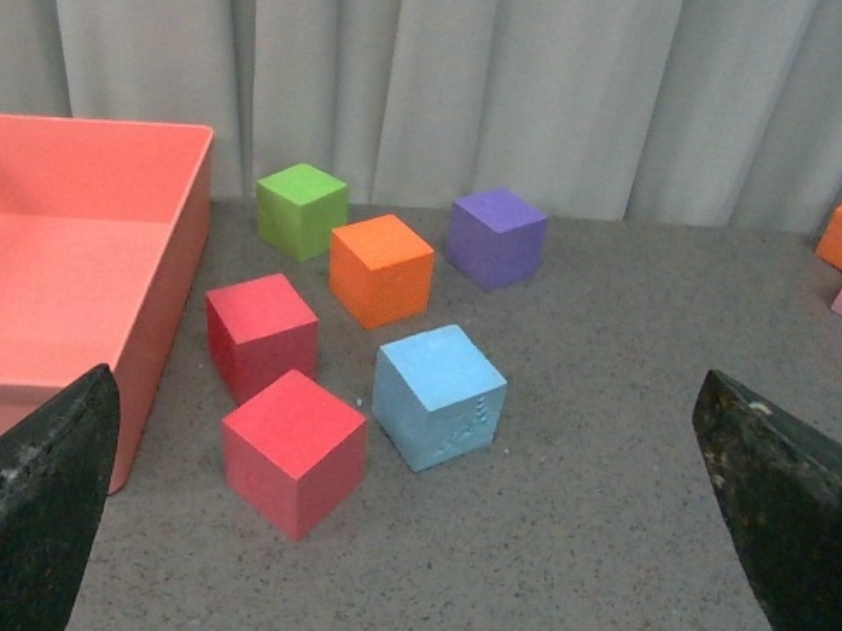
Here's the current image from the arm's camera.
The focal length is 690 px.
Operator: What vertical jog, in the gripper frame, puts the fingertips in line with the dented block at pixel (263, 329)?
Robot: Move 19.6 centimeters down.
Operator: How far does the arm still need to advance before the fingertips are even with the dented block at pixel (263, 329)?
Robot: Something like 29.3 centimeters.
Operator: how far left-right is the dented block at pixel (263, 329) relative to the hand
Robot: It's 5.8 centimeters left.
